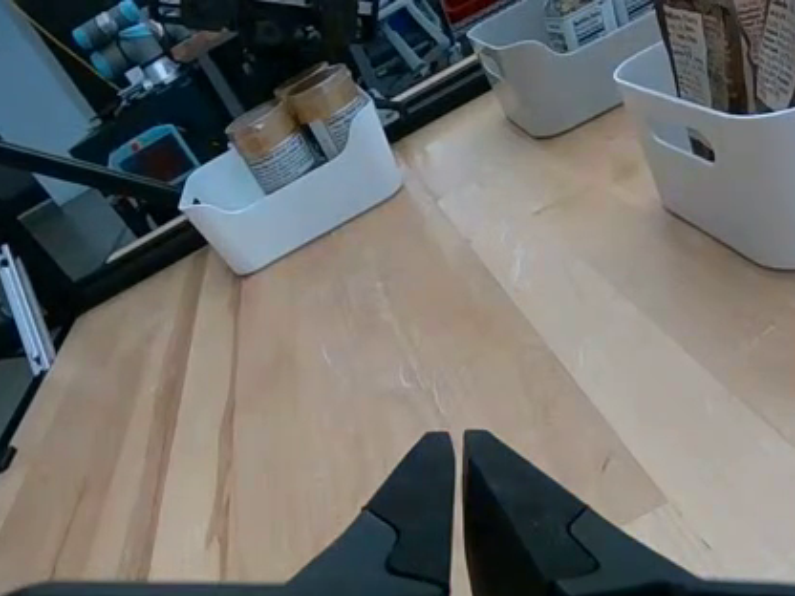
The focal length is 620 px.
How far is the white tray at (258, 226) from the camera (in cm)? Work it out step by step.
True size ≈ 18.0 cm
Edges: (204, 232), (383, 134)
Size in pixels = √((383 − 204)² + (232 − 134)²) = 204 px
Depth = focal length × true size / size in pixels = 620 × 18.0 / 204 = 54.7 cm
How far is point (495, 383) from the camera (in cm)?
30.9
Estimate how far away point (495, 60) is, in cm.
49.8
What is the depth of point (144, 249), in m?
0.74
